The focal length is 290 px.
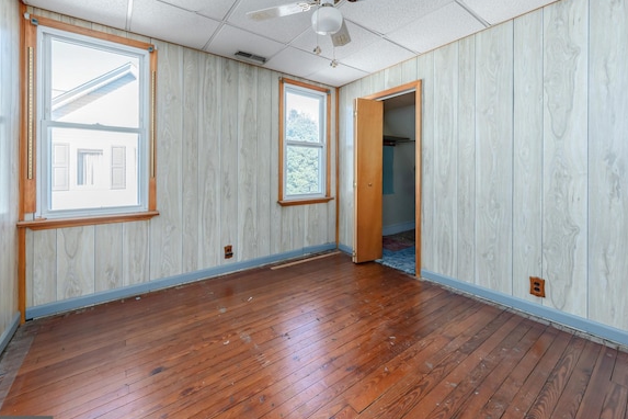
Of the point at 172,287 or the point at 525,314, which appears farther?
the point at 172,287

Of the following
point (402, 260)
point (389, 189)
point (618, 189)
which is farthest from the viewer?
point (389, 189)

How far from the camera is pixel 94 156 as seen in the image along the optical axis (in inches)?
110

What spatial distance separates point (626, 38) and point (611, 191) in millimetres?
1046

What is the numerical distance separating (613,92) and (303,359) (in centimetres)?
284

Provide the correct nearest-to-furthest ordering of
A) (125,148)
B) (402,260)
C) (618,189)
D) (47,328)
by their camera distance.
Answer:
(618,189) < (47,328) < (125,148) < (402,260)

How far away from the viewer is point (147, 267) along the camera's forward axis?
120 inches

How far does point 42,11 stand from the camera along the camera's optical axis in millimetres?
2488

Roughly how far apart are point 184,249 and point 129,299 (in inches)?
26.5

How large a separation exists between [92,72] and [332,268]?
3.18m

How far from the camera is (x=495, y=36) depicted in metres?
2.55

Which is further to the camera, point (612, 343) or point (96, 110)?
point (96, 110)

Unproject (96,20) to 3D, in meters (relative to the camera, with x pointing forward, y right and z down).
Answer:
(2.65, -1.91, -1.67)

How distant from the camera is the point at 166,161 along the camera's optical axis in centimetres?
311

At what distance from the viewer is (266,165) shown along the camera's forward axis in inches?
151

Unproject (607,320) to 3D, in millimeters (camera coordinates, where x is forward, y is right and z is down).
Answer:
(2005, 2139, 807)

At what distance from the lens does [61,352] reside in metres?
2.04

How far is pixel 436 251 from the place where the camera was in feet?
10.4

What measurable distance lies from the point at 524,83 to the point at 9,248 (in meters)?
4.26

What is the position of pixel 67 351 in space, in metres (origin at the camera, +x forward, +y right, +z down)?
(2.05, -1.65, 0.96)

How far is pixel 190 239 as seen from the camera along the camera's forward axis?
3.30 m

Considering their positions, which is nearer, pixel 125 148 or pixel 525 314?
pixel 525 314

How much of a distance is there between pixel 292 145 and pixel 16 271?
3.00m
